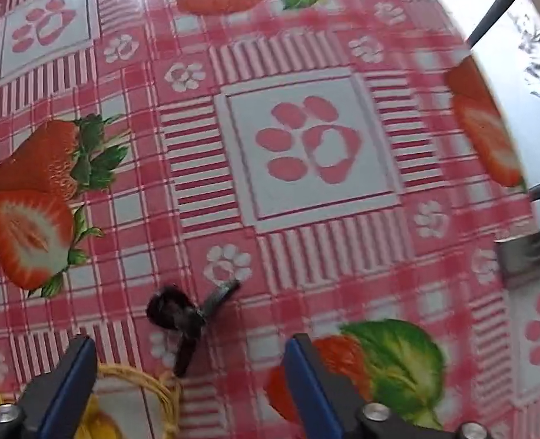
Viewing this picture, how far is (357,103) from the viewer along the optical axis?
170 millimetres

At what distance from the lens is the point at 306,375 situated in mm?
92

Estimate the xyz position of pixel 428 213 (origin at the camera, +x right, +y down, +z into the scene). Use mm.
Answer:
(77, -4, 162)

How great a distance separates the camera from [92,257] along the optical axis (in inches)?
5.74

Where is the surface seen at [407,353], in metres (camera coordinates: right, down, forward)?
(0.065, 0.058, 0.149)

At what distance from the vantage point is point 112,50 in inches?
6.60

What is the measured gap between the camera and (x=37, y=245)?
14.5 cm

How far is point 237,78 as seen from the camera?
0.168 metres

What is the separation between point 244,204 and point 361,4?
0.471 ft

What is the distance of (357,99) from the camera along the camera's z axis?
17.1 centimetres

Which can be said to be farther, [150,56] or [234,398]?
[150,56]

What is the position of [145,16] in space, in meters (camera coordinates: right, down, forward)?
(-0.063, -0.117, 0.173)

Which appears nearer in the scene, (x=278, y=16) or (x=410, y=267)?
(x=410, y=267)

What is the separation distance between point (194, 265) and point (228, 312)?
24 millimetres

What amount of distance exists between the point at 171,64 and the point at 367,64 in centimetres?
10.1

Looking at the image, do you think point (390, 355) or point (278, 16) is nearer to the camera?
point (390, 355)

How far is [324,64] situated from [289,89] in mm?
26

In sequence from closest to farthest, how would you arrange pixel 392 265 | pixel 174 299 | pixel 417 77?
pixel 174 299 < pixel 392 265 < pixel 417 77

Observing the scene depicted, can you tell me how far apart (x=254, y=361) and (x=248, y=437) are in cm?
3.5

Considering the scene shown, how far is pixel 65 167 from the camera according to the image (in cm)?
15.3

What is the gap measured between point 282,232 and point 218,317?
0.045 m

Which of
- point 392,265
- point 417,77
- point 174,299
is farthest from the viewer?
point 417,77

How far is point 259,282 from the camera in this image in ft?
0.490
